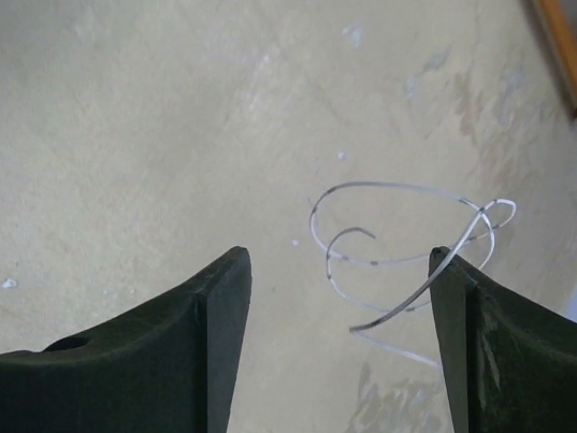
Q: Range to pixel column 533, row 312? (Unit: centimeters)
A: 8.8cm
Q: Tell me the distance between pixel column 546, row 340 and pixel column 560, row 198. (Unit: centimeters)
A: 56.0cm
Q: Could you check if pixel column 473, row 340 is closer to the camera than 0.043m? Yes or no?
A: No
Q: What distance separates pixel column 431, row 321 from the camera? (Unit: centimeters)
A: 44.0cm
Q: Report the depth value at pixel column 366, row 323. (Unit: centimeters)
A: 39.1cm
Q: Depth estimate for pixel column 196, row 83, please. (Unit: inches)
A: 10.7in
